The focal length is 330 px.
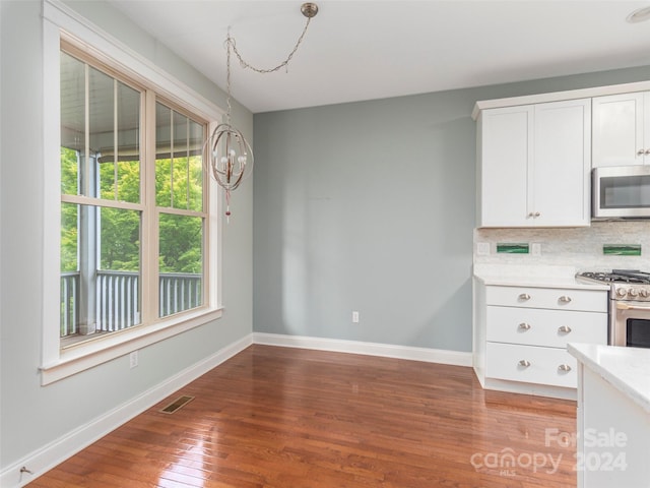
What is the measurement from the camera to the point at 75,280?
206cm

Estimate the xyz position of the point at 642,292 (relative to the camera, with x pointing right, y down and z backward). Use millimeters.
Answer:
(2281, 347, -2342)

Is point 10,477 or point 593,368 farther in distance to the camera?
point 10,477

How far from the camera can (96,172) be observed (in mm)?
2182

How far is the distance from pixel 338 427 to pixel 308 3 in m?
2.80

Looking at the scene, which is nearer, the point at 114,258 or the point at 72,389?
the point at 72,389

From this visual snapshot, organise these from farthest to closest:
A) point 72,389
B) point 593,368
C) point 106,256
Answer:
point 106,256 → point 72,389 → point 593,368

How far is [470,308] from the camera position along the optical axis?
3.32m

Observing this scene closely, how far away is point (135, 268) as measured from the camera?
2.50 m

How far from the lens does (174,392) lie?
2.68 m

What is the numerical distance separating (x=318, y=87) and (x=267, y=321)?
2.69 m

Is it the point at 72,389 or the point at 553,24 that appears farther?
the point at 553,24

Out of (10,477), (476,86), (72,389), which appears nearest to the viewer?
(10,477)

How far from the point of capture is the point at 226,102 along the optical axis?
3465 millimetres

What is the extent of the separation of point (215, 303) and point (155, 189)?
4.15 feet

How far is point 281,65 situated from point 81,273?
219 cm

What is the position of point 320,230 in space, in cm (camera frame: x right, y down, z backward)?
(-5, -16, -380)

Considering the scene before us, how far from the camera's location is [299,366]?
128 inches

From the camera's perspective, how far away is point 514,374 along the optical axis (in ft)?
8.82

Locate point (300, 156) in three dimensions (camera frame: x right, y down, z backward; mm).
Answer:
(-293, -1036, -3844)

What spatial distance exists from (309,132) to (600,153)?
276 centimetres

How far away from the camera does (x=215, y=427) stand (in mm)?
2178

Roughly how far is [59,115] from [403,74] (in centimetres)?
269
